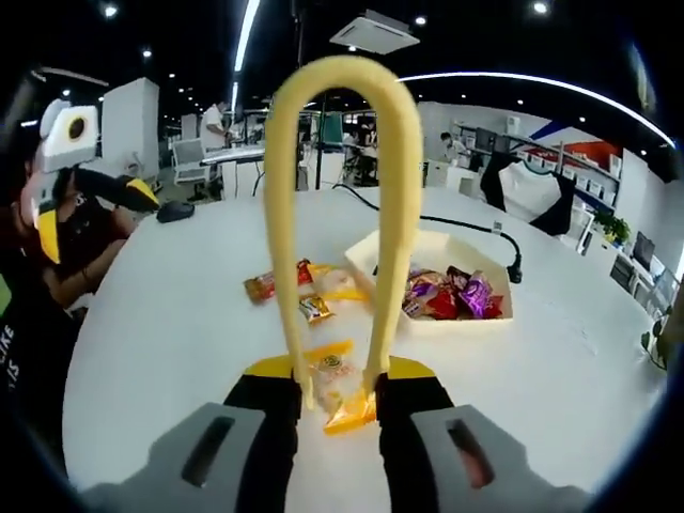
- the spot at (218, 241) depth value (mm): 322
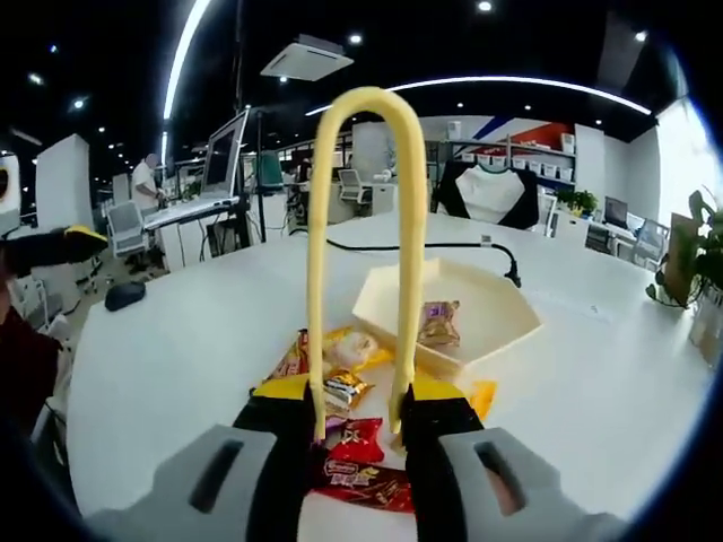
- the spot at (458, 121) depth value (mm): 4155
